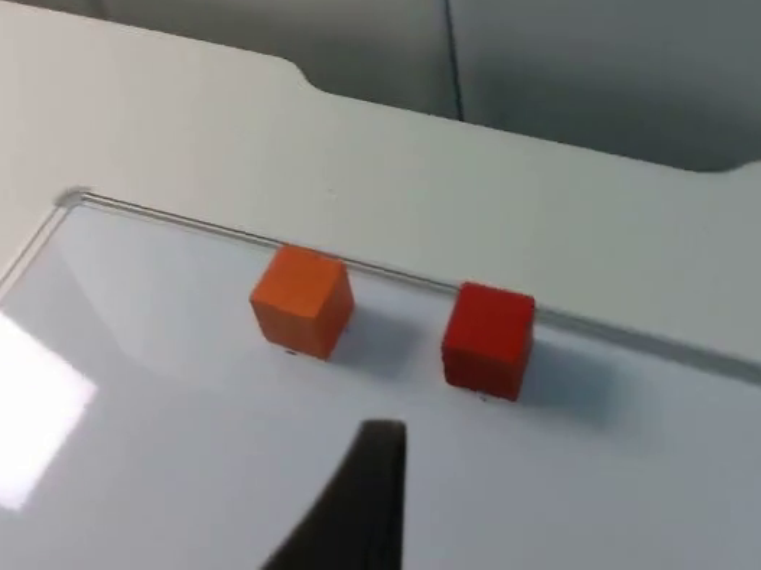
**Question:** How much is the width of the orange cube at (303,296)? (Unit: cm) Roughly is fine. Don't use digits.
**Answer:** seven centimetres

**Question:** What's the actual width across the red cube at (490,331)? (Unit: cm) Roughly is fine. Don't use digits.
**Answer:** five centimetres

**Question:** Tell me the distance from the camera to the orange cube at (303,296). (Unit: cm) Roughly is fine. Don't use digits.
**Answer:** fifty-seven centimetres

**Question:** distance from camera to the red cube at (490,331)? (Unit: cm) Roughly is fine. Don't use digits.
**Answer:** fifty-four centimetres

